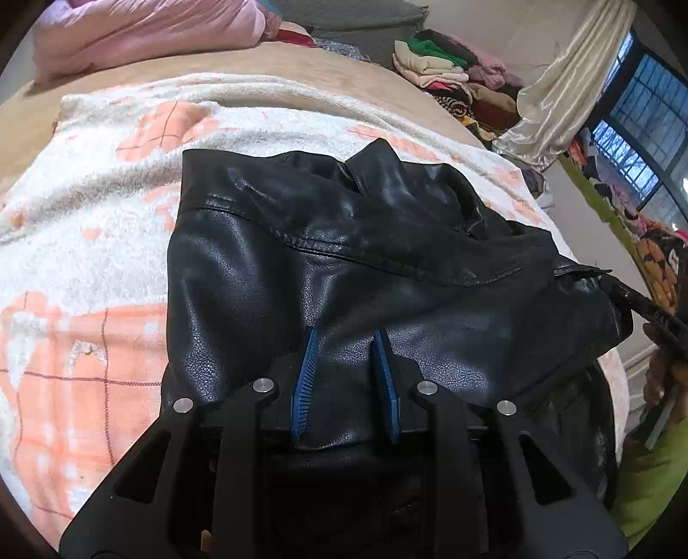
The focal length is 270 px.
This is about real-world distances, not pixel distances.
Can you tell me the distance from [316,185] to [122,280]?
0.433ft

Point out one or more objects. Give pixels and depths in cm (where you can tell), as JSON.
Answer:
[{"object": "black leather jacket", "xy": [300, 267], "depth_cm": 13.1}, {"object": "green sleeve", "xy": [653, 473]}]

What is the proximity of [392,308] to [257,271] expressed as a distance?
0.07 meters

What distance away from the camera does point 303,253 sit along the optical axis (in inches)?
5.32

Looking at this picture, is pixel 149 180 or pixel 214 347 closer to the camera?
pixel 214 347

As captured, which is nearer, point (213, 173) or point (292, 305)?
point (292, 305)

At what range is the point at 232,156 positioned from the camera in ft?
0.50

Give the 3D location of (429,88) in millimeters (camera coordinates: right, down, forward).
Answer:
(503, -1077, 1203)

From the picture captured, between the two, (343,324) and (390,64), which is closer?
(343,324)

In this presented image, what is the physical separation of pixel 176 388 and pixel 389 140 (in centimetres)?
40.9

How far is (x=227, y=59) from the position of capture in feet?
1.55

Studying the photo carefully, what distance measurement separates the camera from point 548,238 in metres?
0.30

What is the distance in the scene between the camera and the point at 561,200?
1339 millimetres

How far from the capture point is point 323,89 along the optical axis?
0.48 metres

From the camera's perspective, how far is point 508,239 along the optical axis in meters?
0.26

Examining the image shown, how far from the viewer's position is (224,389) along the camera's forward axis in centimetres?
8.3

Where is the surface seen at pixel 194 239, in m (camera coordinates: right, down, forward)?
(-0.073, -0.017, 0.114)

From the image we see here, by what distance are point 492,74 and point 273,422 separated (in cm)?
191.9
